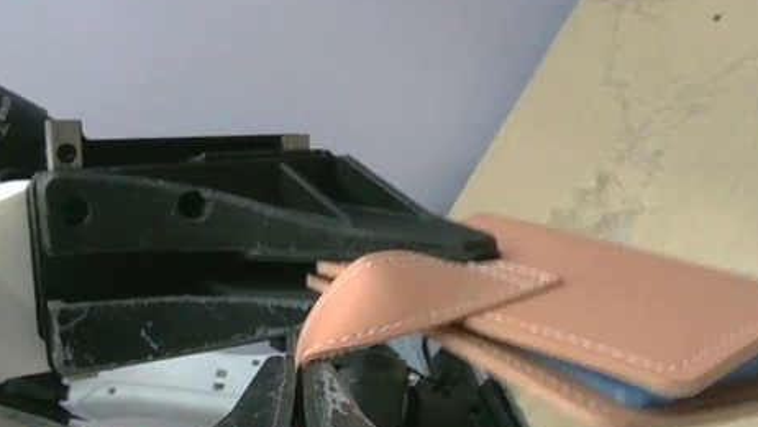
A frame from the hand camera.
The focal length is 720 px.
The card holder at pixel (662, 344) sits 7 cm from the gripper's fingertips.
